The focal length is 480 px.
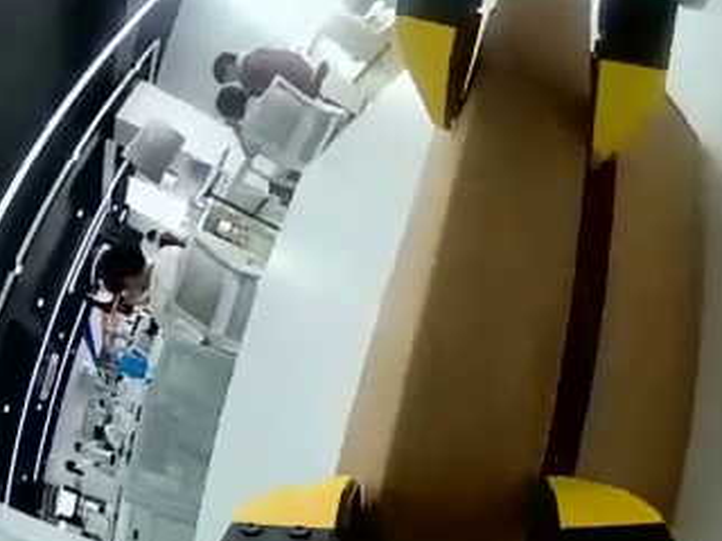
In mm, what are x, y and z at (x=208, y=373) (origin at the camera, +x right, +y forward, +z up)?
(-381, 1118, -247)

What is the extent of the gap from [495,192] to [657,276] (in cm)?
10.2

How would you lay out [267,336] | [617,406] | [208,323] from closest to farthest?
[617,406] < [267,336] < [208,323]

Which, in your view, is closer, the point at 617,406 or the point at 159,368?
the point at 617,406

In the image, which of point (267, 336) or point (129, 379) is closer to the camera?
point (267, 336)

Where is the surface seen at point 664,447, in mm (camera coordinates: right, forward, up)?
(123, 158, -74)

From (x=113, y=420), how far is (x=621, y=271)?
603.5 centimetres

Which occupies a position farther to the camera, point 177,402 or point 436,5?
point 177,402

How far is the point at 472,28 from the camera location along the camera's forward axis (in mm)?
132

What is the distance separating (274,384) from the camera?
2.248ft

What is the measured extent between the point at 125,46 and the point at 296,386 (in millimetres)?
5386

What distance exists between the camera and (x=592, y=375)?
155 millimetres

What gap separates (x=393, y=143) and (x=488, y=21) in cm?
51.6

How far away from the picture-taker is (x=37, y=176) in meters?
4.04

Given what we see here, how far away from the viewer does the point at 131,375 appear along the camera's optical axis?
515.1 centimetres

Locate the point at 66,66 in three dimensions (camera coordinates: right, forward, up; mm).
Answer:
(-2972, 3716, 1960)

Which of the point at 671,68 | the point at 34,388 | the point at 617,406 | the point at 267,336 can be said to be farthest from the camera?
the point at 34,388

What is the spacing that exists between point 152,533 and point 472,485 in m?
3.20

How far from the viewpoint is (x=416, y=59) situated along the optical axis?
0.472 feet

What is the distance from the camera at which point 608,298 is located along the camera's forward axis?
6.53 inches

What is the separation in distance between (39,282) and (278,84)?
4463 mm

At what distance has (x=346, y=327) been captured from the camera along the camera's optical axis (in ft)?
1.78

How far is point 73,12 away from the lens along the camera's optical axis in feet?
10.84
